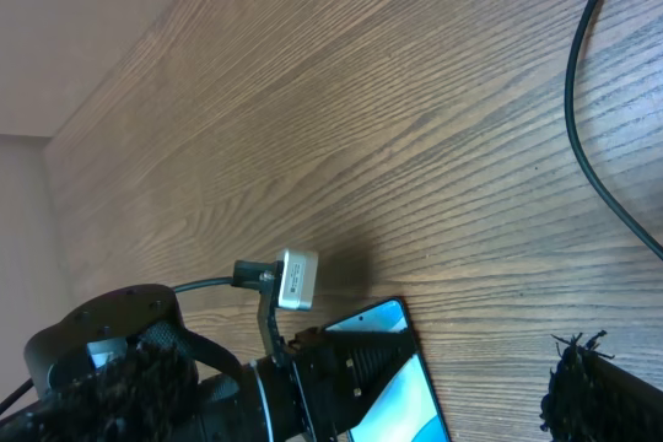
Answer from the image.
1. Looking at the gripper, is the phone seen at [403, 419] off to its left or its right? Answer in a sentence.
To reach the phone seen at [403, 419], the hand has to go right.
2. Teleop check: in the wrist view, should I jog up or down to line up with the phone seen at [403, 419], and how far? Answer in a sentence.
To bring the jaws onto the phone seen at [403, 419] vertically in the wrist view, the gripper should travel 20.0 centimeters down.
3. Teleop check — nudging the hand 7 centimeters forward, would it still be short of the phone seen at [403, 419]? Answer yes or no.
Yes
